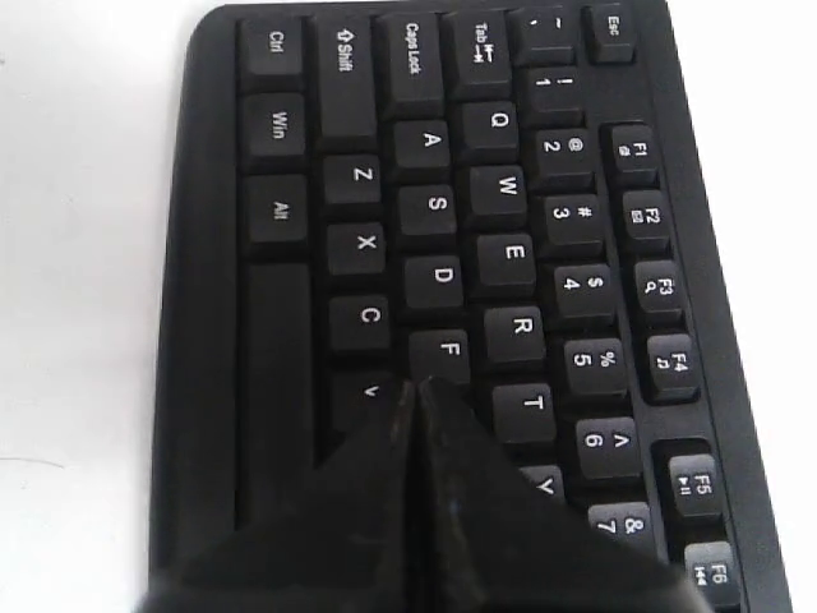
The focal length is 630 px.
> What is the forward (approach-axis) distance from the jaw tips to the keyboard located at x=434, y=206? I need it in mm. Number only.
57
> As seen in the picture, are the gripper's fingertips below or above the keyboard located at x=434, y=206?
below
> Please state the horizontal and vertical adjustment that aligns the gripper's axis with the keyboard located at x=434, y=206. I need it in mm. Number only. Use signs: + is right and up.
[6, 35]
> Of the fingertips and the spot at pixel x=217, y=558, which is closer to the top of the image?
the fingertips
